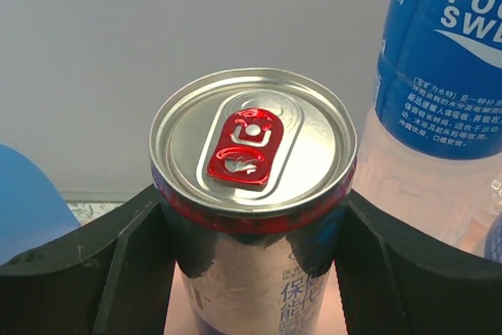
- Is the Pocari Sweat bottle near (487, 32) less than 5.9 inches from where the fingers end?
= Yes
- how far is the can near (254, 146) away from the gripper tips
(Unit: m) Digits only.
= 0.05
